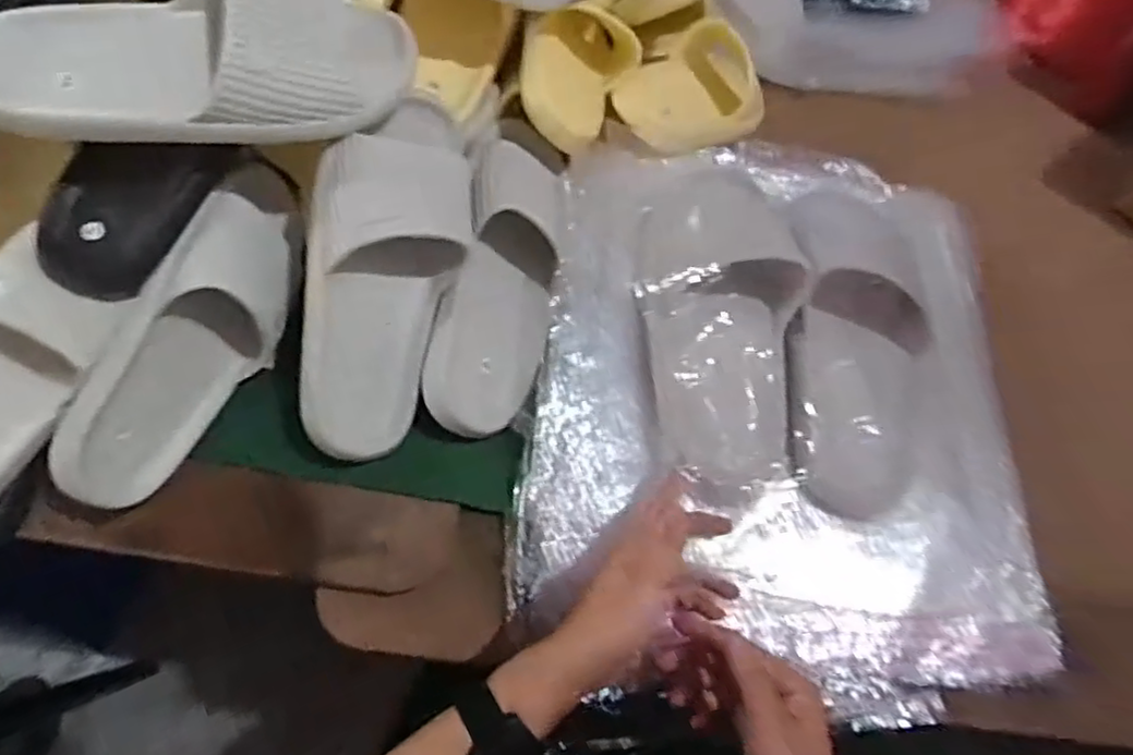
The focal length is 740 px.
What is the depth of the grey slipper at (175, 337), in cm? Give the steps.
Edges: (291, 189), (68, 497)
True size across the view ~ 28.6 cm
Size in the image = sqrt((291 - 68)**2 + (497 - 189)**2) = 380 px
Depth = focal length * true size / size in the image = 740 * 28.6 / 380 = 55.7 cm
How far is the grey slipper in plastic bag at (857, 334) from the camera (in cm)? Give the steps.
Edges: (861, 201), (855, 520)
True size across the view ~ 24.4 cm
Size in the image = sqrt((861 - 855)**2 + (520 - 201)**2) = 319 px
Depth = focal length * true size / size in the image = 740 * 24.4 / 319 = 56.6 cm
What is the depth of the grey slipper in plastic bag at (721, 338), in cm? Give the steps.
Edges: (725, 171), (725, 506)
True size across the view ~ 25.5 cm
Size in the image = 506 - 171 = 335 px
Depth = focal length * true size / size in the image = 740 * 25.5 / 335 = 56.3 cm
